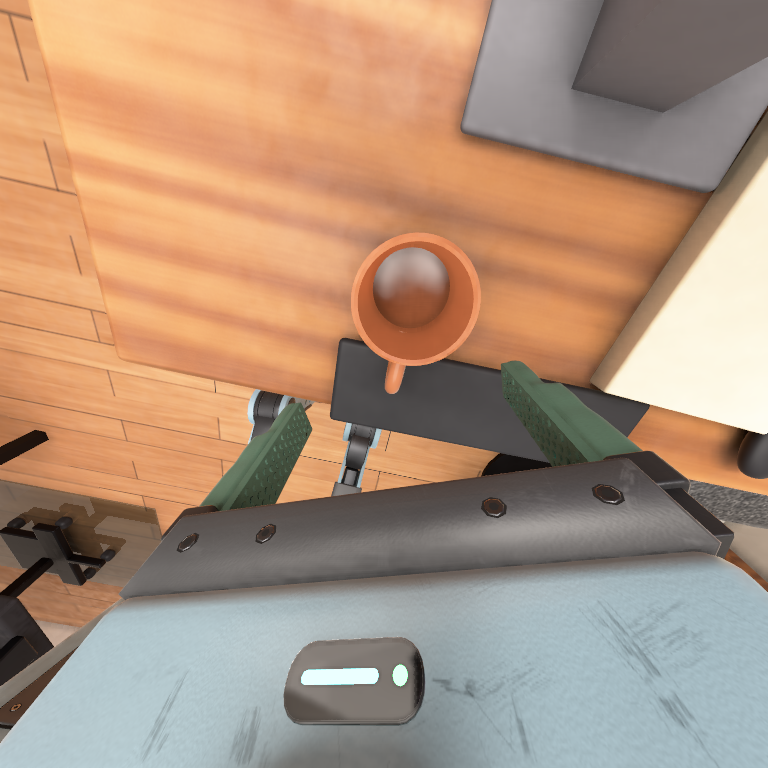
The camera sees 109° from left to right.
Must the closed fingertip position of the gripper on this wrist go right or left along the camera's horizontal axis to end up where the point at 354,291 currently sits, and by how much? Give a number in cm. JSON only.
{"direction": "left", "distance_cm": 2.6}

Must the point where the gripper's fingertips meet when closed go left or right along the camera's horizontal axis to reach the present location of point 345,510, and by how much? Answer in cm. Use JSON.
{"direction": "left", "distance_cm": 1.7}

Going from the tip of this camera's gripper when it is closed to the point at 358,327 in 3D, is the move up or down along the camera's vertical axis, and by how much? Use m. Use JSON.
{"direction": "up", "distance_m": 0.043}

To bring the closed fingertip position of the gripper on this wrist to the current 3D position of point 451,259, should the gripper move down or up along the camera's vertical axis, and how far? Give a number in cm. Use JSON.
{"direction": "up", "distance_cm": 8.6}

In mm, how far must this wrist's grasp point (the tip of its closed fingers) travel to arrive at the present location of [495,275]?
147

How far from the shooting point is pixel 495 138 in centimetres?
18.0

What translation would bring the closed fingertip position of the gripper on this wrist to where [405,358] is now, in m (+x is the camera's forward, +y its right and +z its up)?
(0.024, 0.006, 0.025)

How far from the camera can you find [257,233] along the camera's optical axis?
0.721 ft

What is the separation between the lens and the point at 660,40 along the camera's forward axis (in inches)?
4.86

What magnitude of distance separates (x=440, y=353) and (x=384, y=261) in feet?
0.323

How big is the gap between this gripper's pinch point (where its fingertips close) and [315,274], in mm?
145

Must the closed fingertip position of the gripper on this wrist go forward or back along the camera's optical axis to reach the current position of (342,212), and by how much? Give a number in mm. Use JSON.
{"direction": "forward", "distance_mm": 58}

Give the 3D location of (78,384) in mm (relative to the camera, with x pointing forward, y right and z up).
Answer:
(1206, -1363, -2)

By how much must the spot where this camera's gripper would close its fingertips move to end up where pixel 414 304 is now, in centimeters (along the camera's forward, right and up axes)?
(7.9, 1.8, 7.6)

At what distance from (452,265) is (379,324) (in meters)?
0.066

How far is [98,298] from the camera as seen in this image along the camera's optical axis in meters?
1.028

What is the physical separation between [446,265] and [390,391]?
10.5 cm

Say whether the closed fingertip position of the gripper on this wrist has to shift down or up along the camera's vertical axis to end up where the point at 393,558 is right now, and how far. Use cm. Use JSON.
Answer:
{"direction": "down", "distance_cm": 2.4}

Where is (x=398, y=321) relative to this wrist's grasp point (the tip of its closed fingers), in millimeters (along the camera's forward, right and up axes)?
(86, 4, 63)

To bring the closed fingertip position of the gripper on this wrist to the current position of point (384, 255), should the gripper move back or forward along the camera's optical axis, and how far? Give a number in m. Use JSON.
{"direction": "forward", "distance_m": 0.023}
